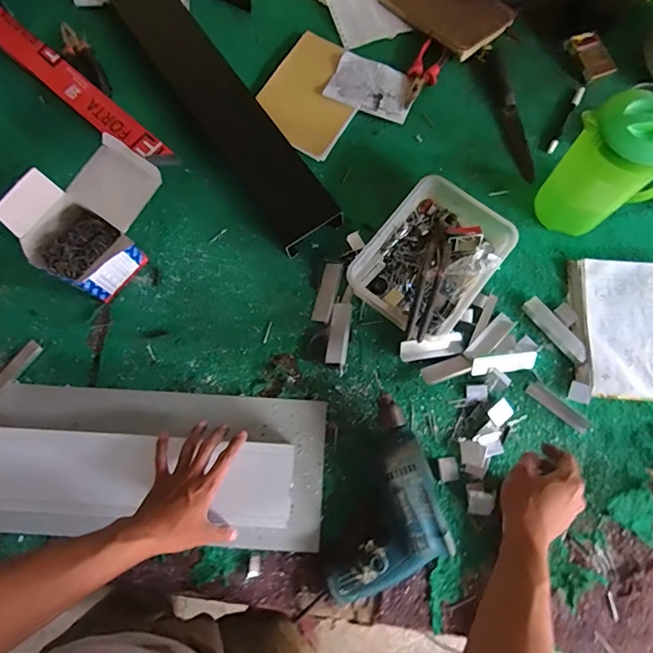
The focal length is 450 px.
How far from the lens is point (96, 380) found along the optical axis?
0.67 m

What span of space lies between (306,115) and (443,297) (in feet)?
1.26

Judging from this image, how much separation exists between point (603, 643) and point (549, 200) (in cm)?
60.7

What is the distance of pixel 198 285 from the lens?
2.319 feet

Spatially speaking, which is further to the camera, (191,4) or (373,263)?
(191,4)

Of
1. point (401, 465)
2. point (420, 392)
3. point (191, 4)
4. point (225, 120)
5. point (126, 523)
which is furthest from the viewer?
point (191, 4)

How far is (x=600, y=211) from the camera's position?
0.65m

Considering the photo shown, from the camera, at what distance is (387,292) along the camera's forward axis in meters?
0.68

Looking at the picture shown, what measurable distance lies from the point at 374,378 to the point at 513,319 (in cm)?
23.0

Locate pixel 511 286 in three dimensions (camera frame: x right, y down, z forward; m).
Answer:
(0.286, -0.061, 0.700)

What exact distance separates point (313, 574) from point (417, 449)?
219 mm

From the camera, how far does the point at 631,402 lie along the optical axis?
2.140 feet

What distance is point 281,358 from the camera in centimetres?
67.4

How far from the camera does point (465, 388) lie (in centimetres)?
65.7

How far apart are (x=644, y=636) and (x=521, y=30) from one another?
0.96 m

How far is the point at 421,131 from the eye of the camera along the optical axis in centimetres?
78.1

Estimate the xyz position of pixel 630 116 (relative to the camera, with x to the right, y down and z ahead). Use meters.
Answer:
(0.359, -0.247, 0.535)

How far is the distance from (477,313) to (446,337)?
6.0 centimetres

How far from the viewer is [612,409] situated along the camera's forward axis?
65.1 centimetres

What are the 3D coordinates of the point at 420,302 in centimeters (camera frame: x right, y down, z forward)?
(13.3, -3.4, 64.4)

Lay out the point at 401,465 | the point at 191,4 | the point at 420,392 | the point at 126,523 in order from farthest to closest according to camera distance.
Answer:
the point at 191,4 > the point at 420,392 > the point at 401,465 > the point at 126,523

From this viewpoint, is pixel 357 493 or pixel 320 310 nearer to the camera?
pixel 357 493

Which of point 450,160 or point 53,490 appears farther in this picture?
point 450,160
